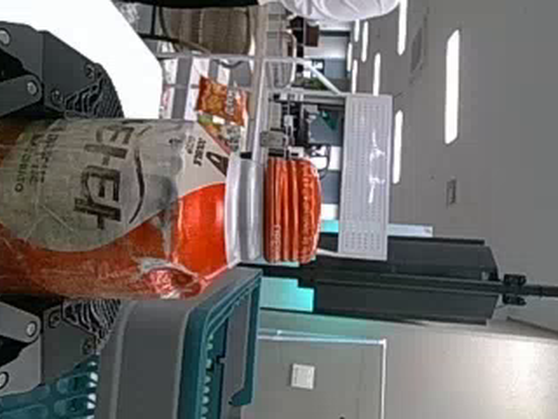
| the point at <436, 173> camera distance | 4.64 m |
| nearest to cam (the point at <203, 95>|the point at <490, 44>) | the point at <203, 95> |
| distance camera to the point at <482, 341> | 2.15 m |
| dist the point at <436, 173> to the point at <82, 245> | 4.95 m |
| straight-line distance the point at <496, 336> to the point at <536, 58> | 2.09 m |
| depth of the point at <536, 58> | 2.87 m |
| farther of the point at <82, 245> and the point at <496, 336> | the point at <496, 336> |
